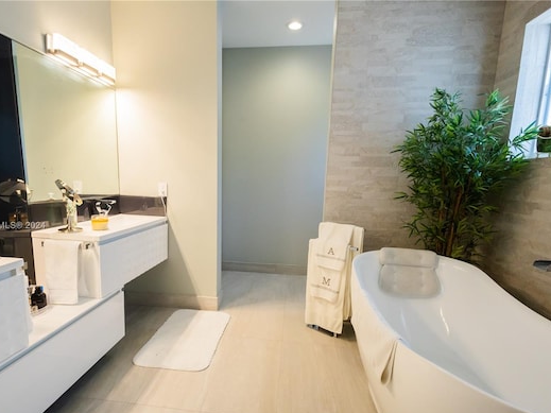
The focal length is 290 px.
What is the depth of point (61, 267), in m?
1.66
